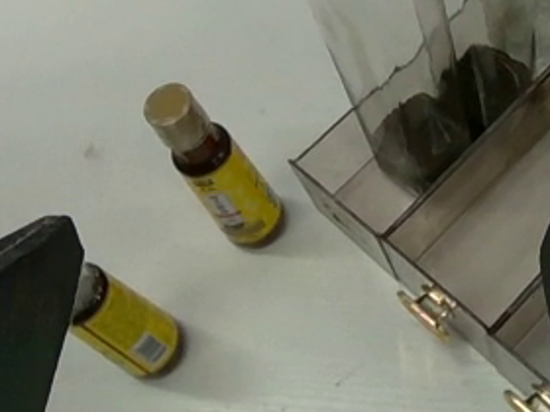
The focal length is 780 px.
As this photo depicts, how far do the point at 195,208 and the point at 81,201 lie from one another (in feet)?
0.313

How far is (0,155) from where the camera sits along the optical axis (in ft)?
2.097

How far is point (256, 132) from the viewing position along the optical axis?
0.572 metres

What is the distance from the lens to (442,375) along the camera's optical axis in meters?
0.455

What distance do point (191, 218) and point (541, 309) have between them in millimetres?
244

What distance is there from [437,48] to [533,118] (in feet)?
0.397

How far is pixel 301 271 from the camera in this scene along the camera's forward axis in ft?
1.678

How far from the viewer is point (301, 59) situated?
59.0cm

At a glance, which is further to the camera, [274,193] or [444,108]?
[274,193]

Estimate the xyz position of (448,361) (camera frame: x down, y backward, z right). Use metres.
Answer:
(0.090, -0.457, 0.101)

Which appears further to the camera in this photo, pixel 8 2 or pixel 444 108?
pixel 8 2

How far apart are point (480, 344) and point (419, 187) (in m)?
0.110

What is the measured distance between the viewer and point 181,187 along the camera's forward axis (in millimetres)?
571

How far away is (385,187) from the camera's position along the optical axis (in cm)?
51.5

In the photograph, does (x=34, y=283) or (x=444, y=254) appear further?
(x=444, y=254)

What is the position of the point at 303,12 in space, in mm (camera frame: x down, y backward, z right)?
(-156, -611, 23)

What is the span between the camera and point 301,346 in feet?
1.603
